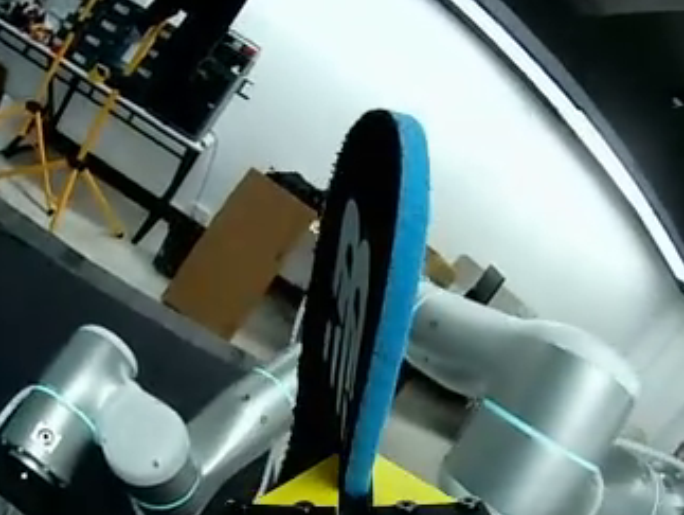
### If I'm looking through this camera, how far away is the surface at (642, 92) (m)?
2.74 m

### In this photo, does the surface at (83, 147) lie less than 1 m from the point the shot was taken from? True or false?
false

### I need to know if the surface at (255, 134) is closer than 4 m to the camera. True or false?
true

